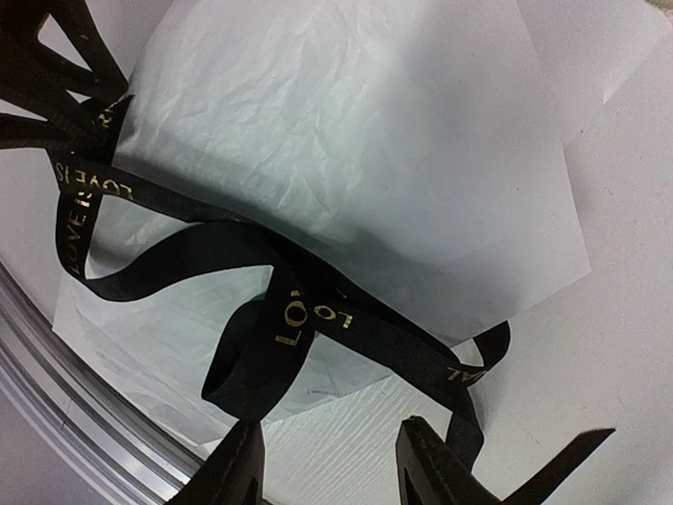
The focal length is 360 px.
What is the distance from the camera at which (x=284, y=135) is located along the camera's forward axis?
0.15m

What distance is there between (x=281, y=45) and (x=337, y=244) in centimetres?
9.1

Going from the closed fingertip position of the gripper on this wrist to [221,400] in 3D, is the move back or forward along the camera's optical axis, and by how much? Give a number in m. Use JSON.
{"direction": "forward", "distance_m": 0.044}

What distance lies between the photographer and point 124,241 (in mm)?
164

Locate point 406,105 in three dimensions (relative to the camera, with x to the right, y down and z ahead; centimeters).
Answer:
(3.3, -6.2, 14.2)

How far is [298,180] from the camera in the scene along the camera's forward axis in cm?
15.5

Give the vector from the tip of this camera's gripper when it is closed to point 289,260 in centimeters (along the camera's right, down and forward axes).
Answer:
(-1.8, -4.8, 5.3)

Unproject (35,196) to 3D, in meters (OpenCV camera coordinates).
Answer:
(-0.225, -0.044, 0.213)

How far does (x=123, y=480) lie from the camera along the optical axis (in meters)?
0.20

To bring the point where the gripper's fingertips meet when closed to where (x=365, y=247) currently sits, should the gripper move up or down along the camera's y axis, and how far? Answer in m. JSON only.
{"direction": "up", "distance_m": 0.054}

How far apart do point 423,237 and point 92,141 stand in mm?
158

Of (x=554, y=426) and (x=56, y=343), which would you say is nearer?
(x=554, y=426)

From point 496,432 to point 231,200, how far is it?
202 mm

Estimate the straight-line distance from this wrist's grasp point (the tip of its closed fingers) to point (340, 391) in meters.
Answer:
0.07

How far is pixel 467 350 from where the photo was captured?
0.595ft

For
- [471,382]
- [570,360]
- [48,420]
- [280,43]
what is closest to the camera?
[280,43]

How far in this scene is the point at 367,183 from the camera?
154 millimetres

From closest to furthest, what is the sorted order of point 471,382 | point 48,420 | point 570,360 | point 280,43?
point 280,43 < point 471,382 < point 570,360 < point 48,420

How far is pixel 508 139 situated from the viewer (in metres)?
0.15

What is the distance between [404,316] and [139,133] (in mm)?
156

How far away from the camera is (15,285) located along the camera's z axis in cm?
21.8

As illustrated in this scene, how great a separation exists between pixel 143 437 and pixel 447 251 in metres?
0.23

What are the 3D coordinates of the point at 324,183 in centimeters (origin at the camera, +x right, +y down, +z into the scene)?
(-0.2, -3.0, 15.5)

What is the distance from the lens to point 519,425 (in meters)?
0.19

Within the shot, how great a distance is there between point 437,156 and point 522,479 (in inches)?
8.47

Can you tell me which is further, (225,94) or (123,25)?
(123,25)

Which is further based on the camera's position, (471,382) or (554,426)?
(554,426)
